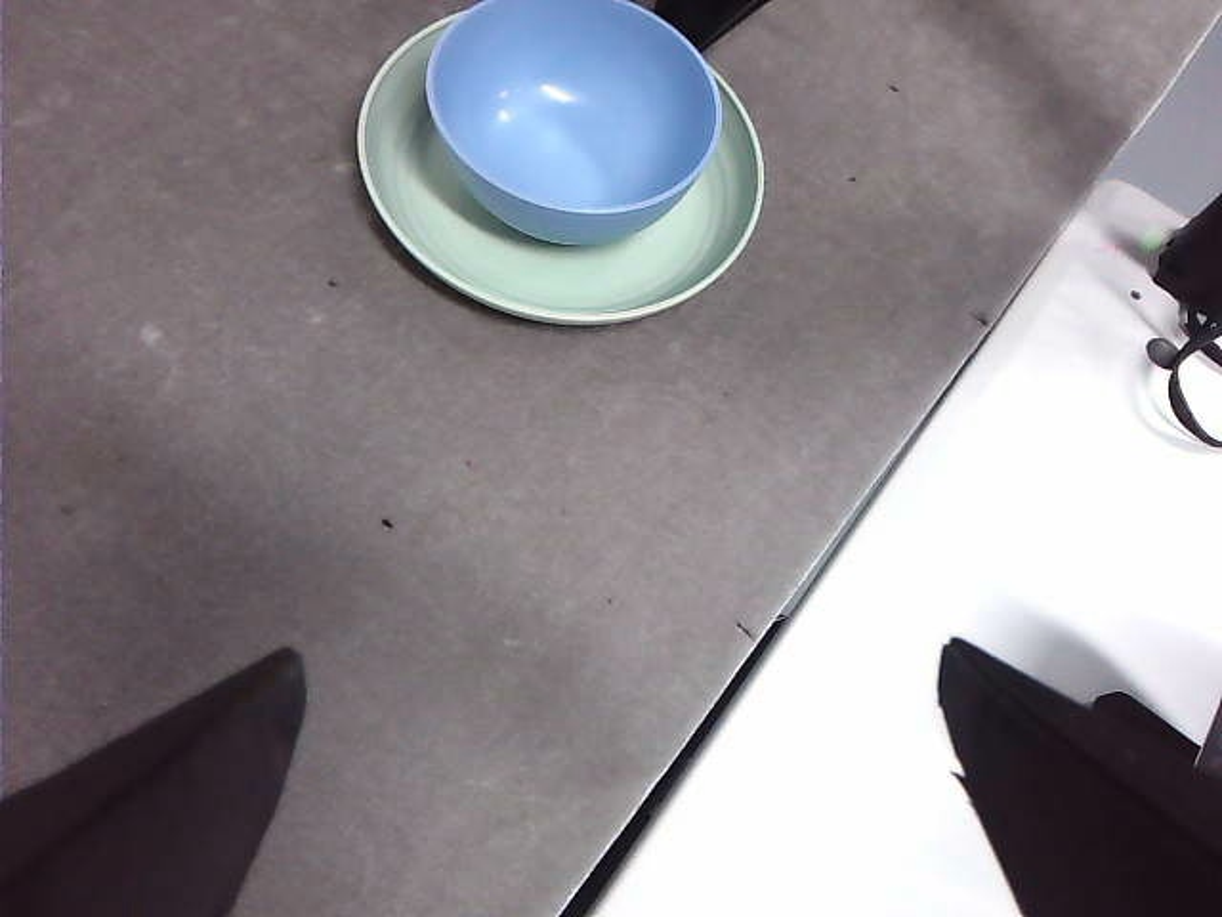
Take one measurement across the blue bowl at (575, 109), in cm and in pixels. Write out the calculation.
True size ≈ 13.2 cm
Edge pixels: (436, 122), (718, 122)
Size in pixels = 718 - 436 = 282 px
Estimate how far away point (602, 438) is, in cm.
39.8
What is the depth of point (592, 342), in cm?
41.9
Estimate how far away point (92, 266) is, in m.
0.390
